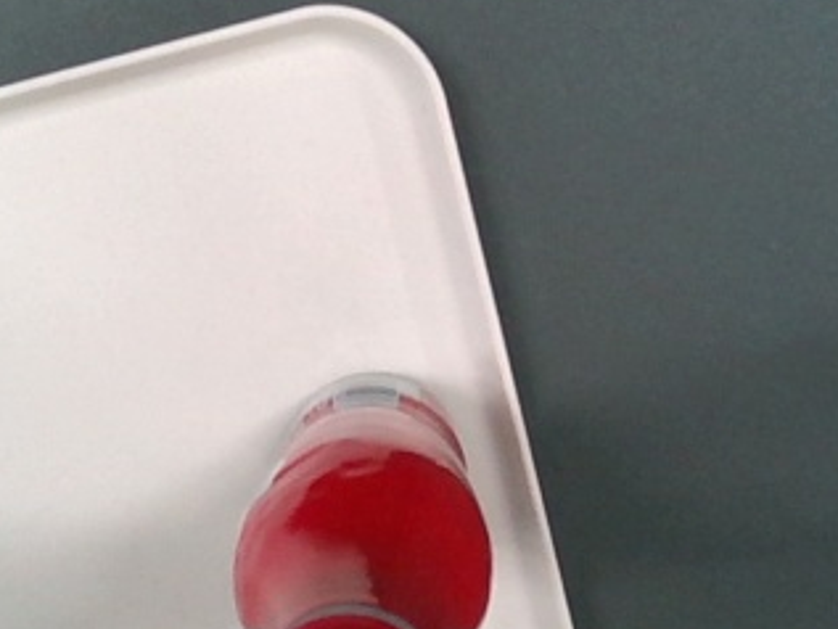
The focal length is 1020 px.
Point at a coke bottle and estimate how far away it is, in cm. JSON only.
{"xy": [360, 553], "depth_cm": 17.0}
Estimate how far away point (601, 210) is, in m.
0.304
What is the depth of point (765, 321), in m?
0.309
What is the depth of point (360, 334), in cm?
30.6
